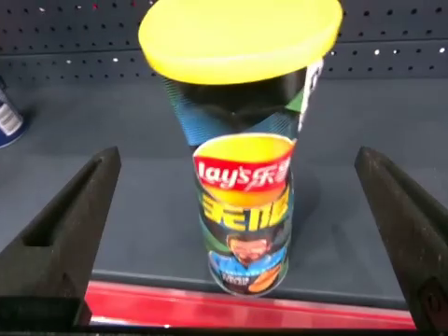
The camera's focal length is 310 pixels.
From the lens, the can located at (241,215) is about 14.9 centimetres away.
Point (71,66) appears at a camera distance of 44.4 centimetres.
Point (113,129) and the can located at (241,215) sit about 28.9 centimetres from each other.
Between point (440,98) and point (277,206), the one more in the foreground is point (277,206).
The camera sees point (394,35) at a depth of 36.8 centimetres.
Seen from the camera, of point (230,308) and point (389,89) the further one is point (389,89).
